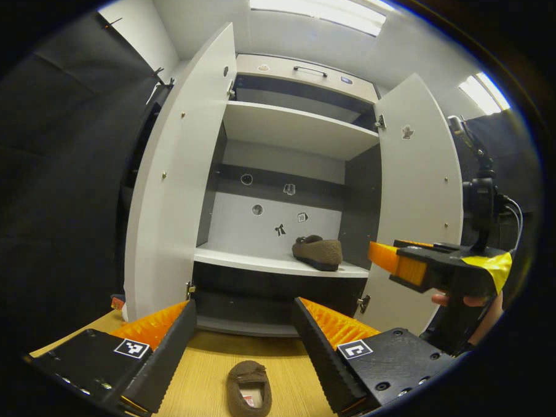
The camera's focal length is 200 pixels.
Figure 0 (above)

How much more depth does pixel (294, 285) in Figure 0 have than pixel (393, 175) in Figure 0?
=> approximately 250 mm
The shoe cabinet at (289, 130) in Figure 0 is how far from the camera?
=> approximately 573 mm
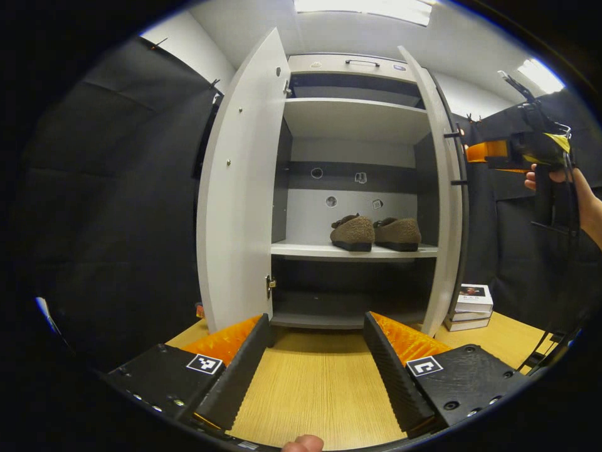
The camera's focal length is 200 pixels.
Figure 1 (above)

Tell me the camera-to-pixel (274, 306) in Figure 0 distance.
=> approximately 564 mm
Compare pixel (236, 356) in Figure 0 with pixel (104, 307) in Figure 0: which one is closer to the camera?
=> pixel (236, 356) in Figure 0
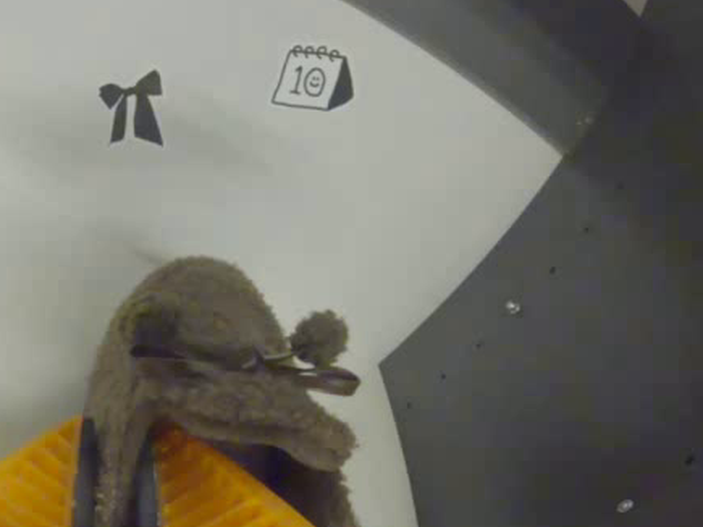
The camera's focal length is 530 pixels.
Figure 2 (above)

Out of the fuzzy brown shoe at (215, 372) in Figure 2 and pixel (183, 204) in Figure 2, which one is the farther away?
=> pixel (183, 204) in Figure 2
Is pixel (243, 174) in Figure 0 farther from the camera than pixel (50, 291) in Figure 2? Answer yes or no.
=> yes
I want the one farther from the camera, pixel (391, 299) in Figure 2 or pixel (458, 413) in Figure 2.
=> pixel (391, 299) in Figure 2
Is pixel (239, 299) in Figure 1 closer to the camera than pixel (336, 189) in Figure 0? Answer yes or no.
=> yes
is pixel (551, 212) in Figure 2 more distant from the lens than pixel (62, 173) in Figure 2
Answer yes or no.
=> yes
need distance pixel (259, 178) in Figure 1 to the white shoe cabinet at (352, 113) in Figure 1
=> approximately 357 mm
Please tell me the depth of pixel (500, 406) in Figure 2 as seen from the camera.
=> approximately 261 mm
